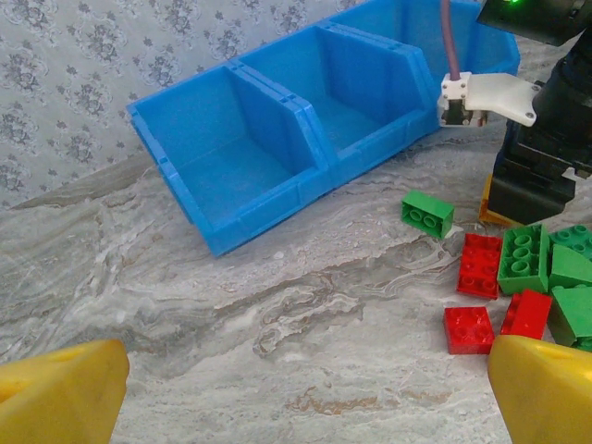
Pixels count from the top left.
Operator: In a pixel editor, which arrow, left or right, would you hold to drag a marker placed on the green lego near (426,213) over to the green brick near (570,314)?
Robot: right
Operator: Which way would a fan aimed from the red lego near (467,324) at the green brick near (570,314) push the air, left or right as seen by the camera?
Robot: right
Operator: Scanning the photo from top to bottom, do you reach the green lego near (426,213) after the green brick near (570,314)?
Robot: no
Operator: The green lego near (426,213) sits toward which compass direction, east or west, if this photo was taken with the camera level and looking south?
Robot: west
